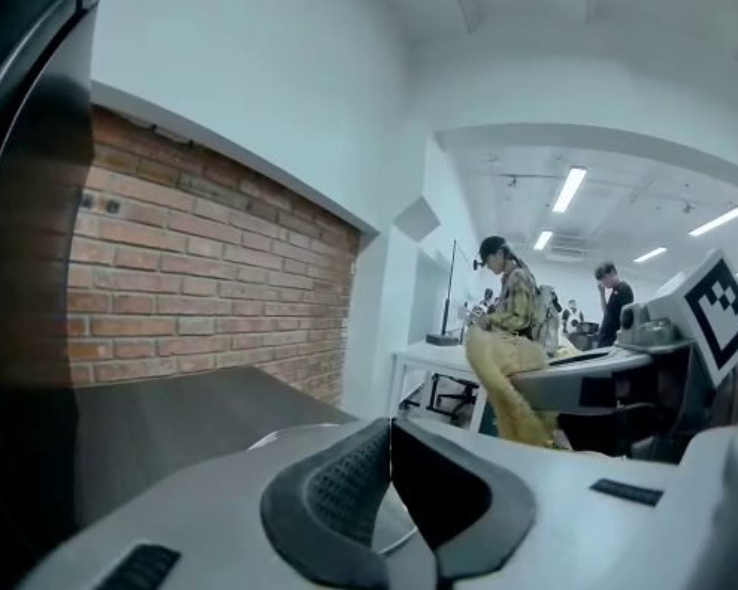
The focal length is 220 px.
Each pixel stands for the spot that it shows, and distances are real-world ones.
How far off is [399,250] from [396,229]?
4.99 inches

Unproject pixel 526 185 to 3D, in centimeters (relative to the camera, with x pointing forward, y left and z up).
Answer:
(279.8, -235.9, 170.6)

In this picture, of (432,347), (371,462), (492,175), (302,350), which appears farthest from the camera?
(492,175)

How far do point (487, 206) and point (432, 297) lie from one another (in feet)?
9.184

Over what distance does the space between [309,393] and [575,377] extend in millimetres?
1130

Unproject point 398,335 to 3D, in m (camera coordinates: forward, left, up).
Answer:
(1.390, -0.182, -0.254)

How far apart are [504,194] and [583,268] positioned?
8.961ft

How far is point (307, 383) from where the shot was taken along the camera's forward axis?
1039 millimetres

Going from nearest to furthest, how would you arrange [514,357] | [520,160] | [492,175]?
[514,357] → [520,160] → [492,175]

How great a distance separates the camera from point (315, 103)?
713 mm

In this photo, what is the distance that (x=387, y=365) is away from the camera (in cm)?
130.4

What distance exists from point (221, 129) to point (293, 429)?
75.8cm

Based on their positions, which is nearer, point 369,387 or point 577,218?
point 369,387

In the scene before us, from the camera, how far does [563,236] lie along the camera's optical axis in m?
3.874

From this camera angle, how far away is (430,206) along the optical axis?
4.062 feet

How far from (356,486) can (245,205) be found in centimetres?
85.9

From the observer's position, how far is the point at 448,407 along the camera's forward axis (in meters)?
2.186

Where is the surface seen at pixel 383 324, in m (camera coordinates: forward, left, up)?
(1.226, -0.077, -0.164)

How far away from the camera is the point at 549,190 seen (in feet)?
8.864

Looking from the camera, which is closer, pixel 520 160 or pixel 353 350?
pixel 353 350

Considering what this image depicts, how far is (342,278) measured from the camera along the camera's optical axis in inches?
47.62

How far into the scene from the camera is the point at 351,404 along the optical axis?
124.2cm

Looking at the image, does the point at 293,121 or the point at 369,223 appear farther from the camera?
the point at 369,223
